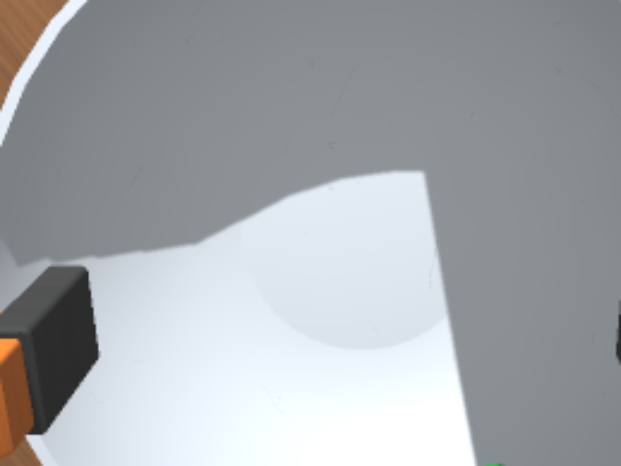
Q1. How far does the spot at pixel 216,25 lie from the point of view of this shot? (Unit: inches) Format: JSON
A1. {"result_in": 9.7}

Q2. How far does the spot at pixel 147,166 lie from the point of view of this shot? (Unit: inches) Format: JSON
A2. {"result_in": 10.2}

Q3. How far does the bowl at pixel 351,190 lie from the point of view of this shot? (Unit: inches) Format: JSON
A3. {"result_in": 10.7}

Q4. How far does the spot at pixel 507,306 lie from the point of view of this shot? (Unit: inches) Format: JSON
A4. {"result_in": 10.6}

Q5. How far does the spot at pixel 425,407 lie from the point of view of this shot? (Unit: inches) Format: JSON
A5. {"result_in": 10.6}

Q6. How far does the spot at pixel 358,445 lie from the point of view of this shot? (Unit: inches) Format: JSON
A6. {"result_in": 10.5}

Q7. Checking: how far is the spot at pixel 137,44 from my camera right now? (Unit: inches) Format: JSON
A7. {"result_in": 9.4}

